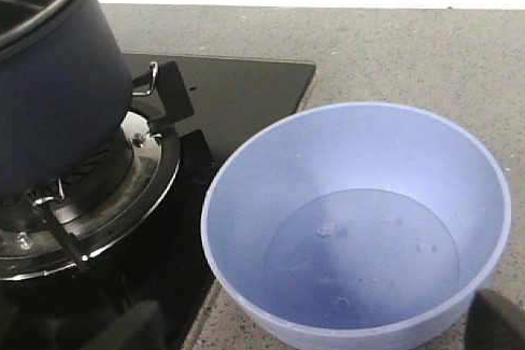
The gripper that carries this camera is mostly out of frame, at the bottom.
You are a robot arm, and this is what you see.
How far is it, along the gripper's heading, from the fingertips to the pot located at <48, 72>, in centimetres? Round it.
18
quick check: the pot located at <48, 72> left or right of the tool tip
left
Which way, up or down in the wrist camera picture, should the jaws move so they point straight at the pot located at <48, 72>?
up
